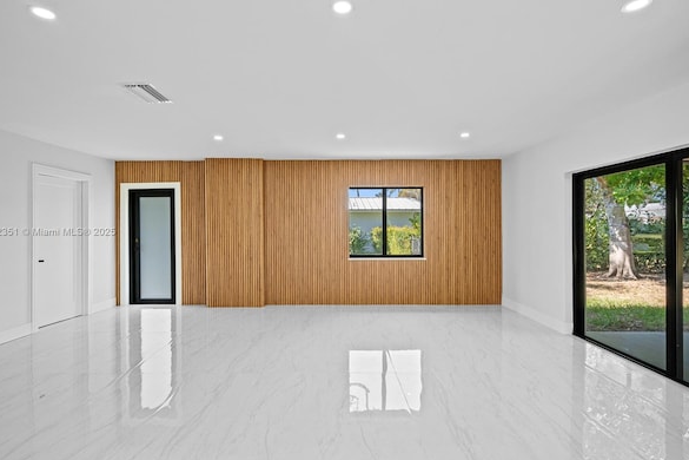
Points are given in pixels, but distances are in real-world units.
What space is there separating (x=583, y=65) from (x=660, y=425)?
258 centimetres

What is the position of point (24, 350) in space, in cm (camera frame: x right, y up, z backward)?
(-355, -134, -449)

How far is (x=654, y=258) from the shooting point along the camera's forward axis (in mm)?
3907

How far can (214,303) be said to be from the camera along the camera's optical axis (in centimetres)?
684

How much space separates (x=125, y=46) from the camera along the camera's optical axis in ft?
8.85

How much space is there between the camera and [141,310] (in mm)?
6682

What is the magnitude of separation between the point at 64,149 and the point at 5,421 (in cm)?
434

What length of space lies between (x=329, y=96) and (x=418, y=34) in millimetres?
1316

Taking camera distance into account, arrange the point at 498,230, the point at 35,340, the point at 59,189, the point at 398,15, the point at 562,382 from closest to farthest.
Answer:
the point at 398,15
the point at 562,382
the point at 35,340
the point at 59,189
the point at 498,230

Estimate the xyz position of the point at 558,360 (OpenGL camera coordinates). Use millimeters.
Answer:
(2160, -1312, -4126)

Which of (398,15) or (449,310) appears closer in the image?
(398,15)

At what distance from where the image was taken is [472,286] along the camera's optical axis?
710 centimetres

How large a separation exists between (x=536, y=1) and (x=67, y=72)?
329 cm

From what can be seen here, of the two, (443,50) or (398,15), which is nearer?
(398,15)

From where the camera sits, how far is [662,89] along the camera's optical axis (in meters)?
3.55

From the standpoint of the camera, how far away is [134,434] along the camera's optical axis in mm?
2644

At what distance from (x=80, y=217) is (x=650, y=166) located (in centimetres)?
754

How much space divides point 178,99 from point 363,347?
10.4ft

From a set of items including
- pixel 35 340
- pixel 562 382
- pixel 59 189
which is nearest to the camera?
pixel 562 382

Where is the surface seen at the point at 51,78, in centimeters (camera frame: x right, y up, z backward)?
(-234, 121, -325)

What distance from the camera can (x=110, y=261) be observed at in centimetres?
695

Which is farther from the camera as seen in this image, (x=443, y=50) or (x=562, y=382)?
(x=562, y=382)

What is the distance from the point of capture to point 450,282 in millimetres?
7083
